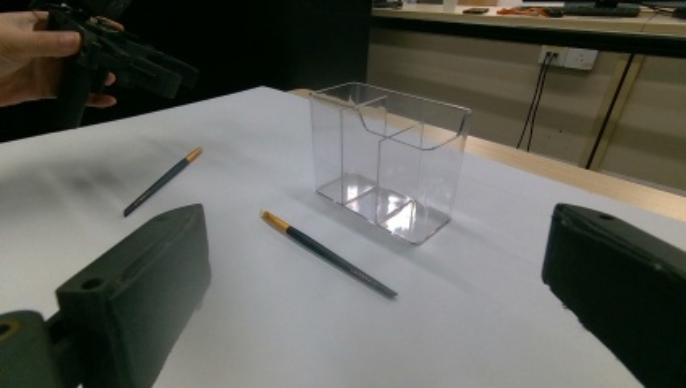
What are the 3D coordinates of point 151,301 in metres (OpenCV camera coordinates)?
(-0.034, 0.019, 0.062)

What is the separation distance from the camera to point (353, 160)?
11.63 inches

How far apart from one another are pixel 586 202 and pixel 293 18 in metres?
1.06

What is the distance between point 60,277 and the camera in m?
0.26

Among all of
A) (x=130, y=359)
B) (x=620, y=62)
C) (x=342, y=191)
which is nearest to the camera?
(x=130, y=359)

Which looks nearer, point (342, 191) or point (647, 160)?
point (342, 191)

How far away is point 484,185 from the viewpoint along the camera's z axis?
0.37m

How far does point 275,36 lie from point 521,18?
83.7 centimetres

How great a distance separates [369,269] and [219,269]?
0.11 m

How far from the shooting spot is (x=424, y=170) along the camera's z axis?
9.77 inches

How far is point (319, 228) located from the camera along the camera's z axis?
30.7 cm

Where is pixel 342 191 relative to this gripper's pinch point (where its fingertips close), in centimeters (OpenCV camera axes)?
(-0.9, -0.8, 21.3)

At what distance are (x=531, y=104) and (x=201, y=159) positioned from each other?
1326mm

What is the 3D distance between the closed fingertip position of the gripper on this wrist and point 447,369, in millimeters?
131

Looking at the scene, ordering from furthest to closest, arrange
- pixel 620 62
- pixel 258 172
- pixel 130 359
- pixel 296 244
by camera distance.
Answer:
pixel 620 62 → pixel 258 172 → pixel 296 244 → pixel 130 359

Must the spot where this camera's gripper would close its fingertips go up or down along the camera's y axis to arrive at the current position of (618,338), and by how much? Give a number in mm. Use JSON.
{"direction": "down", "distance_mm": 22}

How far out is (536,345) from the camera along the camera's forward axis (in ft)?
0.68

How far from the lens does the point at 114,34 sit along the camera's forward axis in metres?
0.34

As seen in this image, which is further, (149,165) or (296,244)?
(149,165)

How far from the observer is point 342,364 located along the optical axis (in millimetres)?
197

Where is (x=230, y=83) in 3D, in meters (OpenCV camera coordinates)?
(-0.333, -0.328, 1.045)

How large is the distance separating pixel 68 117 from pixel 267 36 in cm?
83.1

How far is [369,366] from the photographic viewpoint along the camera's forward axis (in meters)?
0.20

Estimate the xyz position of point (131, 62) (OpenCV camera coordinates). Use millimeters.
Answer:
(-187, -117, 310)

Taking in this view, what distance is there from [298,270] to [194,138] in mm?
308

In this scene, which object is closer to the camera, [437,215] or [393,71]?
[437,215]

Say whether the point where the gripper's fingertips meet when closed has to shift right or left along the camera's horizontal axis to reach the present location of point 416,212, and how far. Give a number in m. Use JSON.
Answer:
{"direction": "right", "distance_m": 0.048}
